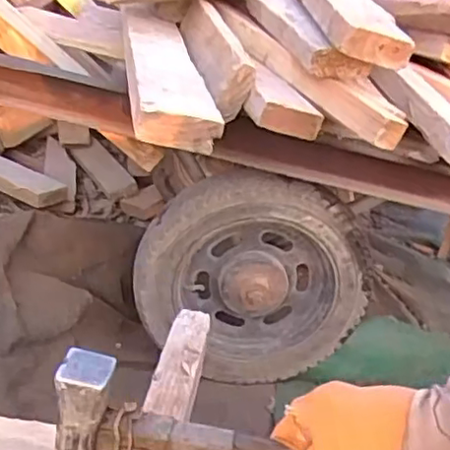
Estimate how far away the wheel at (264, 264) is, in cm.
106.7
